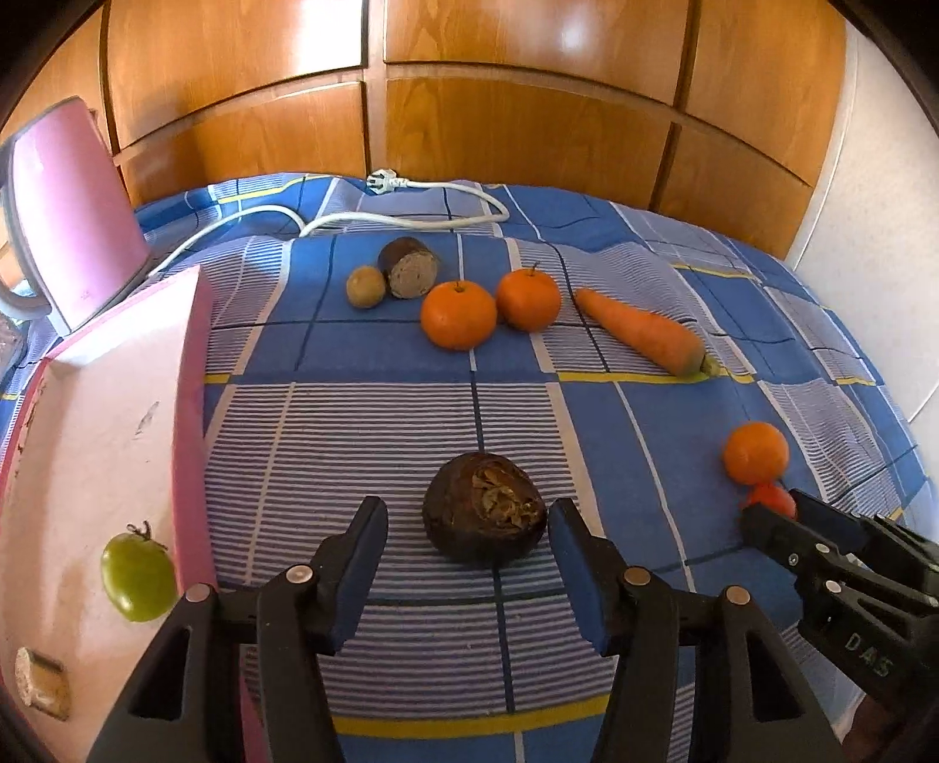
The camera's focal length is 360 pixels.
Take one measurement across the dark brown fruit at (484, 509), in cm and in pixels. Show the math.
Physical size ~ 3.9 cm
Edge pixels: (476, 565), (493, 454)
Size in pixels = sqrt((493 - 476)**2 + (565 - 454)**2) = 112 px
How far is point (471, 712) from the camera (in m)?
0.085
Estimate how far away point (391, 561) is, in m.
0.118
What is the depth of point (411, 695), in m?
0.088
